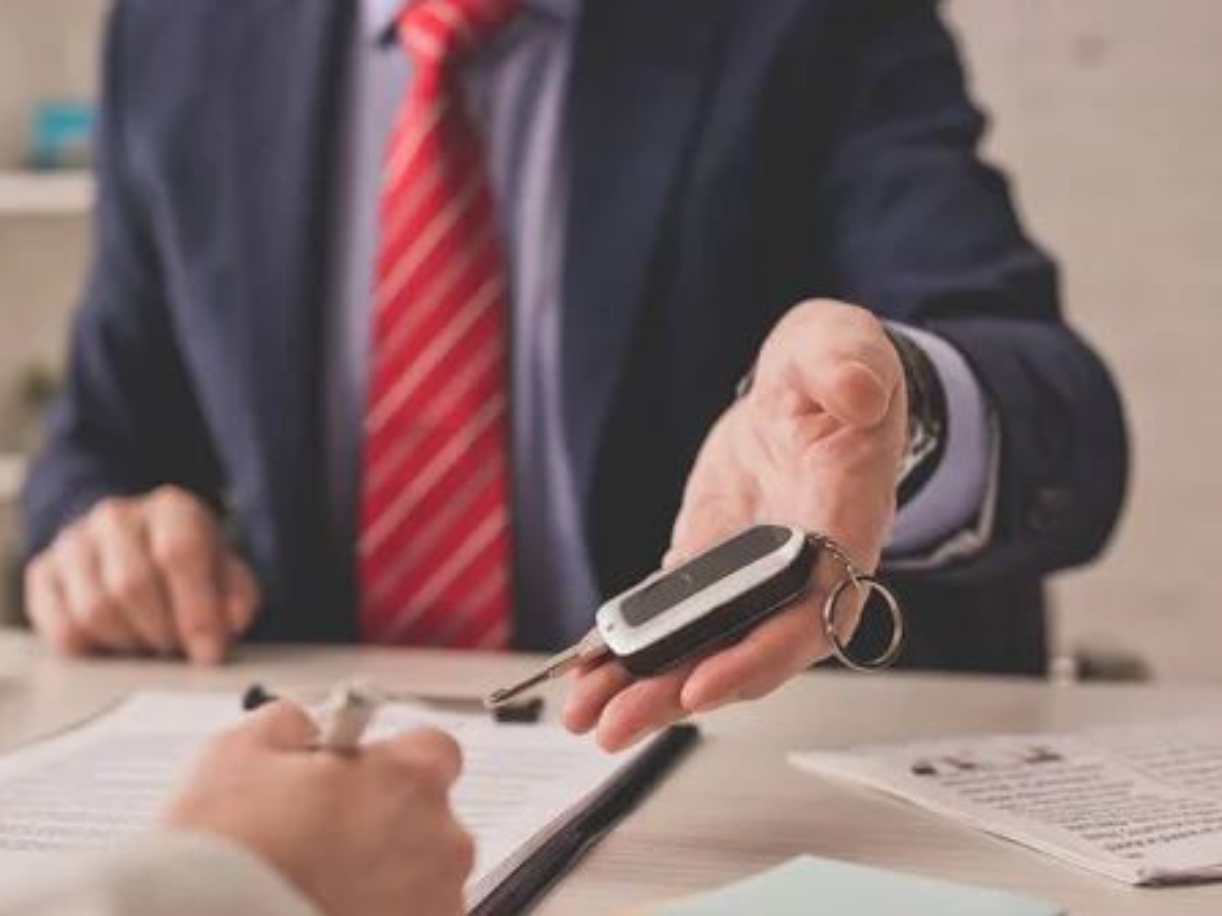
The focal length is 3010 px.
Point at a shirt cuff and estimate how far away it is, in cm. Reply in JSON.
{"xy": [958, 458], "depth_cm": 116.2}
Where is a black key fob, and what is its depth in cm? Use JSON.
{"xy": [706, 600], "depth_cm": 92.3}
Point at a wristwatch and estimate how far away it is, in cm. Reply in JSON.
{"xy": [917, 414], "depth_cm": 110.4}
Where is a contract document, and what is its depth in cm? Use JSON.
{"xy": [148, 766], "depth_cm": 100.3}
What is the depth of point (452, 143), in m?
1.406
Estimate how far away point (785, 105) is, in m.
1.374
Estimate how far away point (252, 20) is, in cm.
148.5
